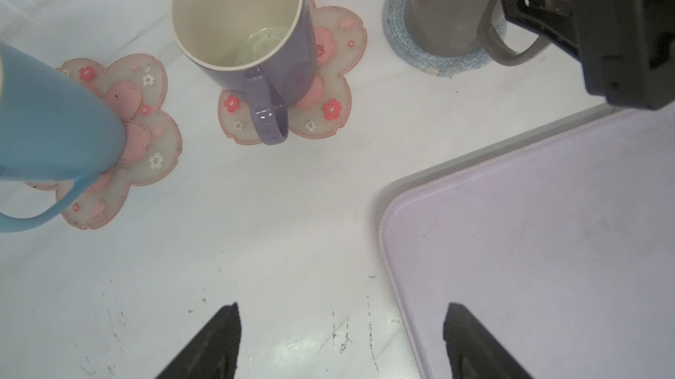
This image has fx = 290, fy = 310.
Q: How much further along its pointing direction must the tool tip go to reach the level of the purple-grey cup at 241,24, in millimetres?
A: 207
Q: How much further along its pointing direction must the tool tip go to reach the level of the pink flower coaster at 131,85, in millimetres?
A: 212
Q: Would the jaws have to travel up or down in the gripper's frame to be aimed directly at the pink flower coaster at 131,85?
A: up
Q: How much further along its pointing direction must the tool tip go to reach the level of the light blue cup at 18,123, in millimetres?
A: 100
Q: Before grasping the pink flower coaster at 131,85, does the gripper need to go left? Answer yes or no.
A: Yes
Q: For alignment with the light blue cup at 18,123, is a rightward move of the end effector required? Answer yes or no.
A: No
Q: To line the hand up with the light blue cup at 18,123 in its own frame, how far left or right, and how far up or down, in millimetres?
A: 191 to the left, 27 up
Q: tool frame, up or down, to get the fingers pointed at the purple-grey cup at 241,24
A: up
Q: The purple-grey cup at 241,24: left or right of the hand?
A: left
